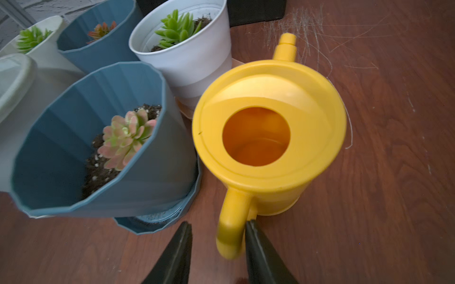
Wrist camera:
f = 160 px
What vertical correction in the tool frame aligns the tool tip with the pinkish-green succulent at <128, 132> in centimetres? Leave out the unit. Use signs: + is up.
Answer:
2.5
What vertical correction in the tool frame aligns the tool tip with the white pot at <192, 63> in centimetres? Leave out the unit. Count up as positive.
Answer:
7.9
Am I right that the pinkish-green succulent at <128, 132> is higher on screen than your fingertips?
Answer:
yes
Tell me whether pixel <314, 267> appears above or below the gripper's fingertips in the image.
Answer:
below
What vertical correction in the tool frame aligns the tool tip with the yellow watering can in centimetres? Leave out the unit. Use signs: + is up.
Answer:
5.0
